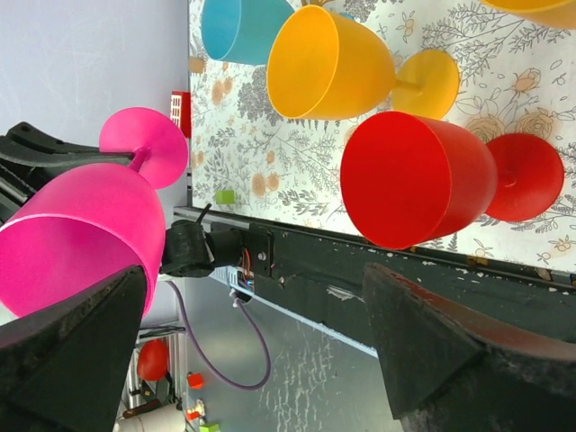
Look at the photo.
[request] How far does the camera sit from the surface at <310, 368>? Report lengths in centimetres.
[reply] Approximately 57 centimetres.
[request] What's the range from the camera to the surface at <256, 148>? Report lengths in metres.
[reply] Approximately 0.64 metres.
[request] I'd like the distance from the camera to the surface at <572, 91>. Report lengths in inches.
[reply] Approximately 12 inches.
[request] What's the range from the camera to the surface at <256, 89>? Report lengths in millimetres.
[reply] Approximately 633 millimetres.
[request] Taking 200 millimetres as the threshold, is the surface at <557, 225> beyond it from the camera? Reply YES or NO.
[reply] YES.
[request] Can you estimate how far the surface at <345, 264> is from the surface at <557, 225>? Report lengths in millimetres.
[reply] Approximately 235 millimetres.
